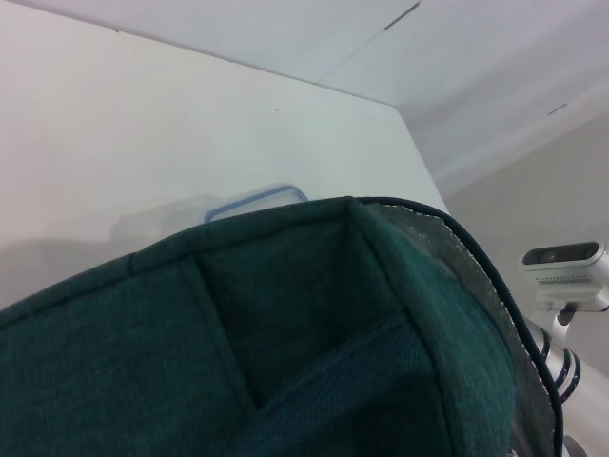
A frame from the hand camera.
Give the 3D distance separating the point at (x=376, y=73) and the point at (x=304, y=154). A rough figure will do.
approx 18 cm

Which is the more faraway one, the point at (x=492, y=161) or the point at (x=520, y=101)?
The more distant is the point at (x=492, y=161).

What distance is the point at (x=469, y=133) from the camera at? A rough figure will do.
Depth: 109 cm.

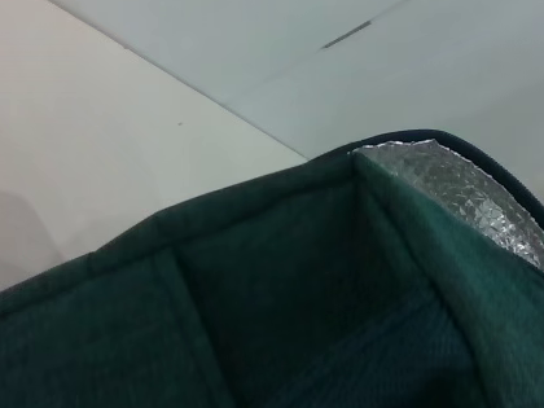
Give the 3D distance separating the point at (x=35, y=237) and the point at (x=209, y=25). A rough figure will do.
approx 24 cm

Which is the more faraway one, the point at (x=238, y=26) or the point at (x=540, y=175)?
The more distant is the point at (x=540, y=175).

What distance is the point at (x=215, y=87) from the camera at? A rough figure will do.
Depth: 62 cm.

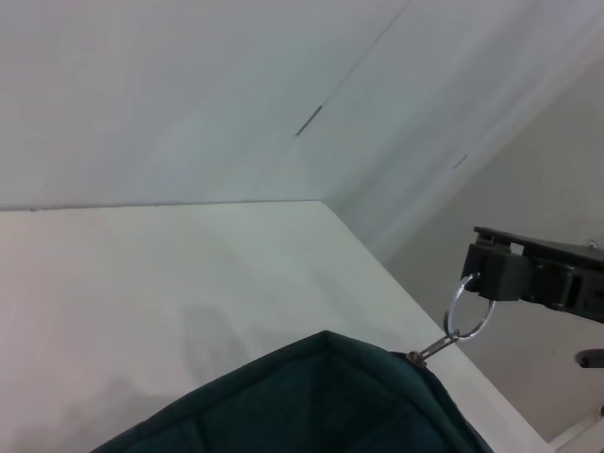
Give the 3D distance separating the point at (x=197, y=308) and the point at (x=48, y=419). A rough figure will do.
approx 17 cm

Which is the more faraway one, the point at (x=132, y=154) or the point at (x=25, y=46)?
The more distant is the point at (x=132, y=154).

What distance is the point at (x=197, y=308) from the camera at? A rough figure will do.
Depth: 46 cm.

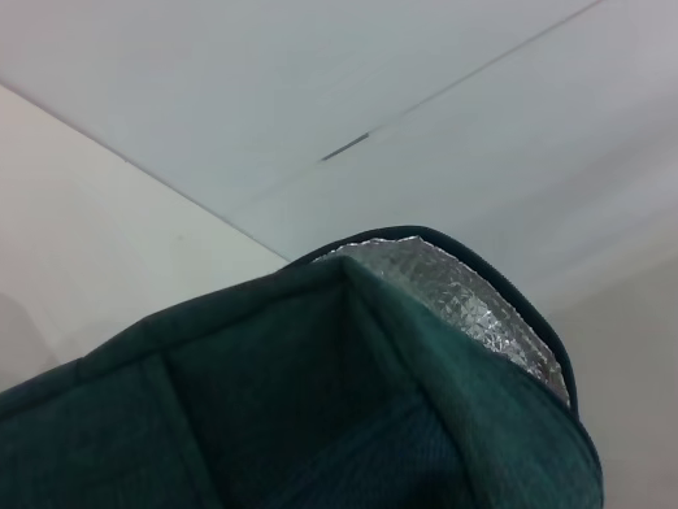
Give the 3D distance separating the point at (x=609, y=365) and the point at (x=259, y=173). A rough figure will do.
approx 106 cm

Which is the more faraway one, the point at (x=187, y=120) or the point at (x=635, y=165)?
The more distant is the point at (x=635, y=165).

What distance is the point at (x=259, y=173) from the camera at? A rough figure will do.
Depth: 61 cm.

